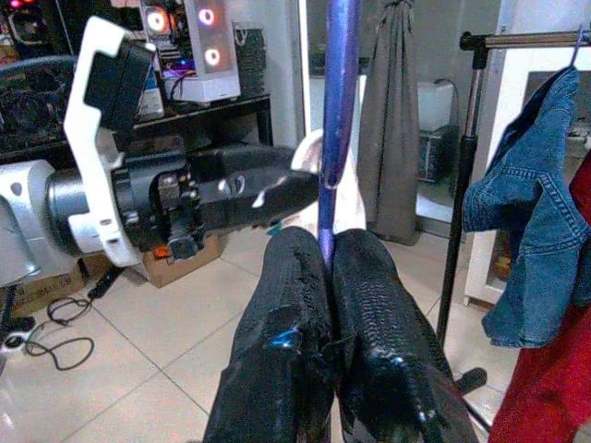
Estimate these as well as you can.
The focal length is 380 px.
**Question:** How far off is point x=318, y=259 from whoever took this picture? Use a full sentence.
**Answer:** In this image, the depth of point x=318, y=259 is roughly 78 millimeters.

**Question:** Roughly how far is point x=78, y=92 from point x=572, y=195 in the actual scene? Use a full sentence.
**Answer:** The segment joining point x=78, y=92 and point x=572, y=195 has a length of 573 millimeters.

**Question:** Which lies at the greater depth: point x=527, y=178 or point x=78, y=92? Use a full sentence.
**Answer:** For point x=527, y=178 versus point x=78, y=92, the deeper object is point x=527, y=178.

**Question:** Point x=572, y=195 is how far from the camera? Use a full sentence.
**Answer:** Along the camera's viewing axis, point x=572, y=195 is 491 millimeters out.

